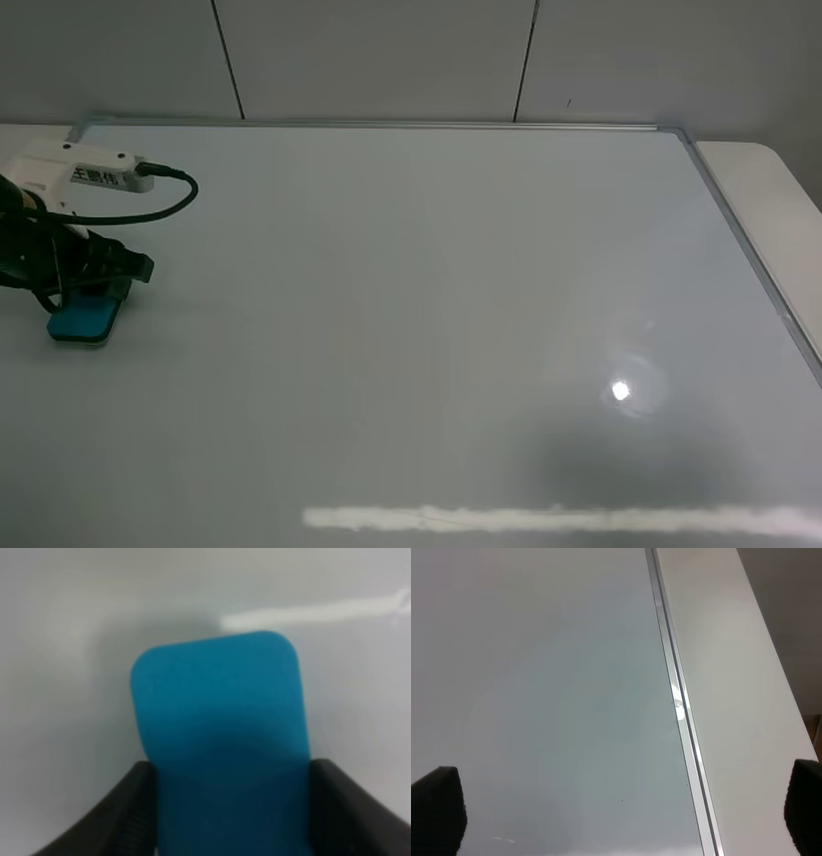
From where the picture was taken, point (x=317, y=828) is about 0.091 meters away.
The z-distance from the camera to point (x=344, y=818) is 0.074 meters.
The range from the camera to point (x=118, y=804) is 0.076 meters.
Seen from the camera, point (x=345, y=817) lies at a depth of 0.073 meters.
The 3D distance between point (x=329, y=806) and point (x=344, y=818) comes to 0.008 meters.
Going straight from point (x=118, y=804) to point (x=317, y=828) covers 0.056 meters.
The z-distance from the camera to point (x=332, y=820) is 0.080 meters.
